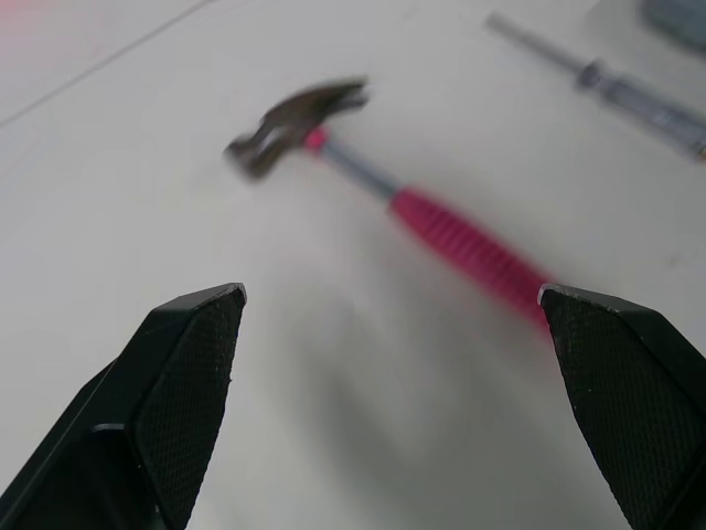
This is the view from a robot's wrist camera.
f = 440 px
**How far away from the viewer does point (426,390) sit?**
14.8 centimetres.

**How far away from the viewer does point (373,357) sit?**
15.6 centimetres.

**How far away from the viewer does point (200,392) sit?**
7.4 centimetres.

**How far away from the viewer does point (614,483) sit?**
7.2 centimetres.

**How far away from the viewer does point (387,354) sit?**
15.6 centimetres.

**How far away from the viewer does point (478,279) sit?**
15.7 centimetres.

